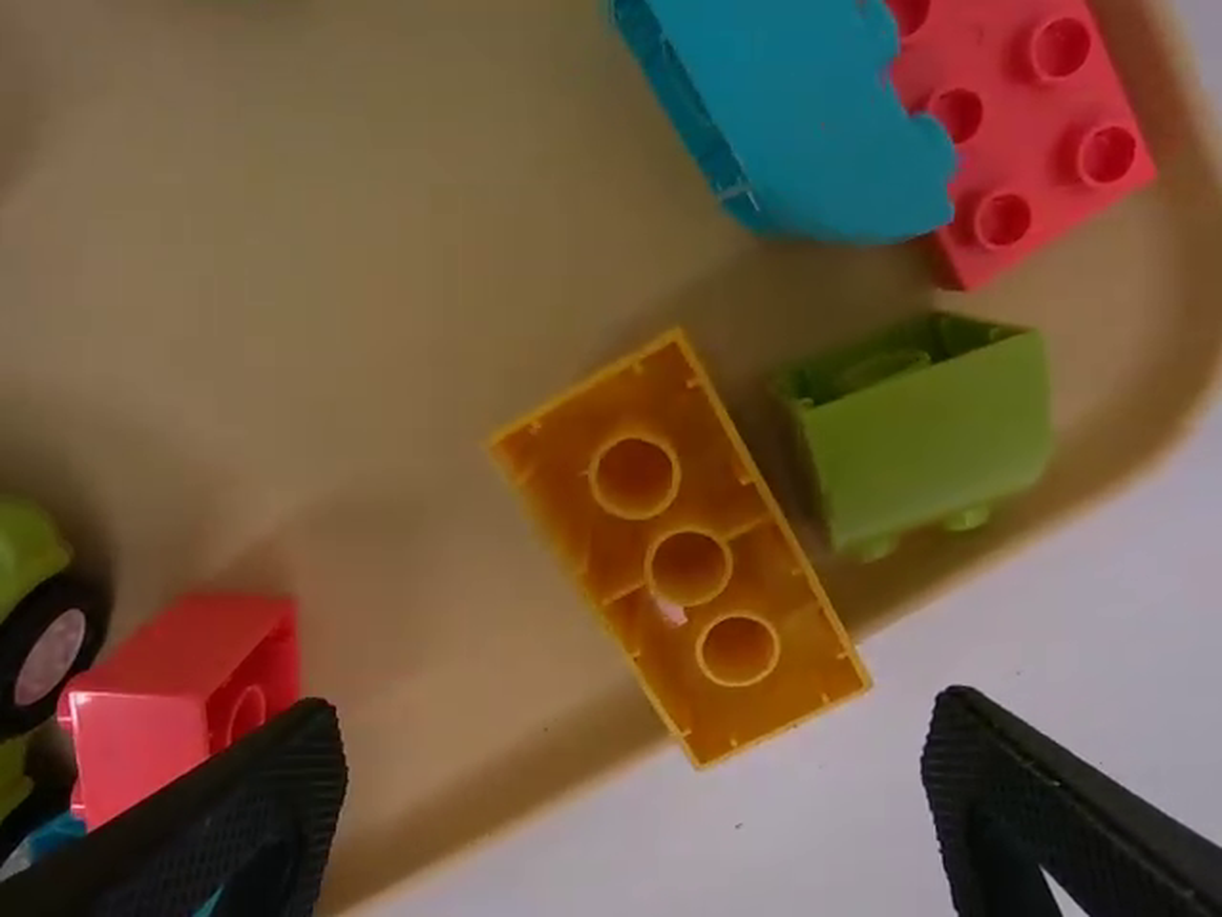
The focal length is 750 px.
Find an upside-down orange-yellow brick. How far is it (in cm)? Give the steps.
Location: (682, 554)
Endpoints: (582, 383), (777, 730)
Apparent size = √((777 - 582)² + (730 - 383)²) = 398 px
True size ≈ 6.4 cm
Depth = focal length · true size / apparent size = 750 · 6.4 / 398 = 12.1 cm
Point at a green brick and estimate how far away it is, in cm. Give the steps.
Location: (927, 430)
Endpoints: (809, 464), (1048, 390)
Apparent size = √((1048 - 809)² + (464 - 390)²) = 250 px
True size ≈ 3.3 cm
Depth = focal length · true size / apparent size = 750 · 3.3 / 250 = 9.9 cm
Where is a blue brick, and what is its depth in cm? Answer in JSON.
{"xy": [802, 115], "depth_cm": 8.8}
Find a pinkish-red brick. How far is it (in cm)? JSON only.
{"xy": [188, 690], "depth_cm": 10.9}
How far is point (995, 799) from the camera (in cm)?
7.6
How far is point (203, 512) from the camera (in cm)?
13.4
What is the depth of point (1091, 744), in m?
0.15
